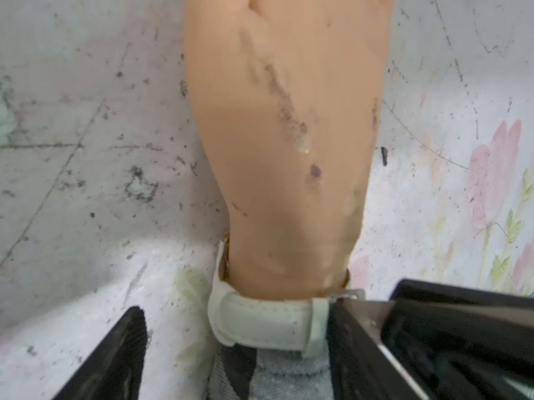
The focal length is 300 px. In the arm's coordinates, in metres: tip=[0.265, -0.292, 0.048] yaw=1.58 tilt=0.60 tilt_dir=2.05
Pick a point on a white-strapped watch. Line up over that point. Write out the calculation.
White-strapped watch: at (286, 326)
Where the gripper would land: (235, 323)
Error right in the picture ≈ 0.013 m
Error up in the picture ≈ 0.001 m
Picture right, in the arm's axes = (cos(yaw), sin(yaw)) = (cos(1.58), sin(1.58)) = (-0.009, 1.000)
Picture up, in the arm's axes = (-sin(yaw), cos(yaw)) = (-1.000, -0.009)
Move = error right * picture right + error up * picture up = 0.013 * (-0.009, 1.000) + 0.001 * (-1.000, -0.009) = (-0.001, 0.013) m
Target = tip + move = (0.265, -0.292) + (-0.001, 0.013) = (0.264, -0.279) m
Length of the move = sqrt((-0.001)^2 + 0.013^2) = 0.013 m
Already lined up (within 0.02 m)? 0.013 < 0.02, so yes
